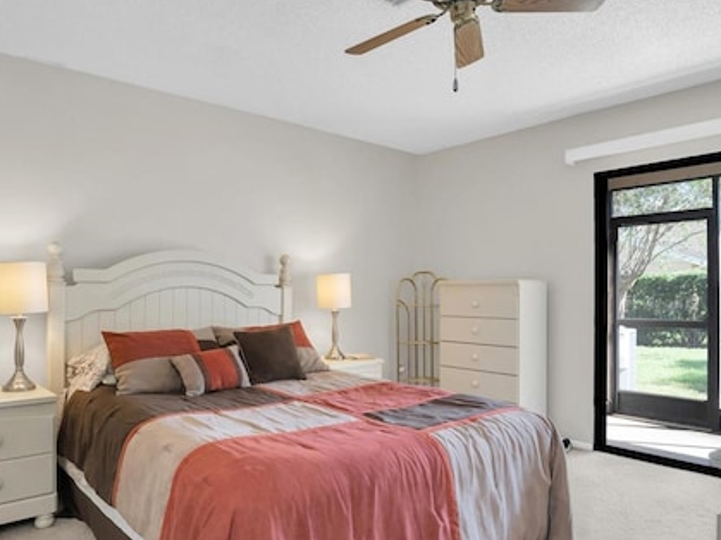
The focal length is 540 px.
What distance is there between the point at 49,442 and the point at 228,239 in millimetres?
1834

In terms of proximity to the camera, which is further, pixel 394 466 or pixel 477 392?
pixel 477 392

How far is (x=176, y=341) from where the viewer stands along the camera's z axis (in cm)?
307

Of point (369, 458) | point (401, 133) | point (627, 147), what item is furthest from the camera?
point (401, 133)

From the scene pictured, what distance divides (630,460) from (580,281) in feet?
4.36

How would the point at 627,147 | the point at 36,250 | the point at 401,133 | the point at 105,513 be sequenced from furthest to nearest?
the point at 401,133
the point at 627,147
the point at 36,250
the point at 105,513

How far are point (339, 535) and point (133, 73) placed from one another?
9.83ft

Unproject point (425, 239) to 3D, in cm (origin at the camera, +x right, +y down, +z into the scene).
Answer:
(62, -29, 531)

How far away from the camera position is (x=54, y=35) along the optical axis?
283 centimetres

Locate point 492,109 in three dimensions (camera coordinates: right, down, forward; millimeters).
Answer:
(964, -1178, 4090)

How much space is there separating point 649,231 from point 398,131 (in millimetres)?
2077

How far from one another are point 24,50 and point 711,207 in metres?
4.40

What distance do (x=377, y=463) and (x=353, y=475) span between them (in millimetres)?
113

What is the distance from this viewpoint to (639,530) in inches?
108

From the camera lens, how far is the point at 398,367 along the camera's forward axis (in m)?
5.17

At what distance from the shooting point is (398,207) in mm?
5279

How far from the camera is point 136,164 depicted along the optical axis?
355 cm

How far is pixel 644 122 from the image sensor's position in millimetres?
3927

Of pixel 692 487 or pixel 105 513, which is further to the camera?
pixel 692 487

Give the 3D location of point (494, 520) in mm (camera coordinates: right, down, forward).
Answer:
(512, 964, 2080)

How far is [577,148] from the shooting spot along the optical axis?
13.7ft

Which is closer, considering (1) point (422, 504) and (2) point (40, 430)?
(1) point (422, 504)

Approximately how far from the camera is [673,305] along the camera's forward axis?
3.95m
